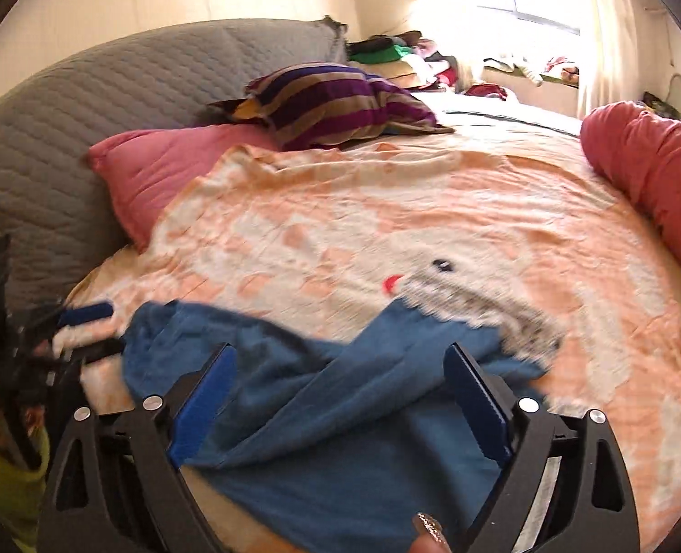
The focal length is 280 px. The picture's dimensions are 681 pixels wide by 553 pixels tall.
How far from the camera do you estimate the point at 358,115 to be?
0.680 meters

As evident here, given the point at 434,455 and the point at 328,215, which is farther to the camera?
the point at 328,215

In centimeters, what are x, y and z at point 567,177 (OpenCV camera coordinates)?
(56.6, -24.4, 49.2)

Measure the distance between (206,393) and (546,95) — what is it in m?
3.074

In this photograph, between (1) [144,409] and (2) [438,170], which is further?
(2) [438,170]

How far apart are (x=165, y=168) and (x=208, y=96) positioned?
0.394m

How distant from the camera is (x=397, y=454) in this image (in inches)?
7.37

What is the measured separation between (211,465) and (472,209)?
0.518 m

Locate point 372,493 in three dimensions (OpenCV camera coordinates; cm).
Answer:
(2.5, 16.8, 16.7)

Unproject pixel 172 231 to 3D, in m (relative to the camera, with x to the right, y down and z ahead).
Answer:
(-0.336, -0.089, 0.481)

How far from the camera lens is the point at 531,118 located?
2.996 feet

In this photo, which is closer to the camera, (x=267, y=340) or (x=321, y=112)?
(x=267, y=340)

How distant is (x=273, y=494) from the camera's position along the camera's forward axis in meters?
0.172

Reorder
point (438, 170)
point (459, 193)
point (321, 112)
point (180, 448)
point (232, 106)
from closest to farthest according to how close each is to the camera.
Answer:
1. point (180, 448)
2. point (459, 193)
3. point (438, 170)
4. point (321, 112)
5. point (232, 106)

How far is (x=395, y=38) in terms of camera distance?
1.329 m

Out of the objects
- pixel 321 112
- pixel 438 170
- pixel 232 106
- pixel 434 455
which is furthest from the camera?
pixel 232 106

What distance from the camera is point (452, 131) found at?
77.4cm

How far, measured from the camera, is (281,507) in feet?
0.534

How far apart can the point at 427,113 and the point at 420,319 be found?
2.540 feet

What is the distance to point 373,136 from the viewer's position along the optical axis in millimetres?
755

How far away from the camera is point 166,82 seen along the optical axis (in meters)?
0.562

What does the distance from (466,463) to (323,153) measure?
0.655m
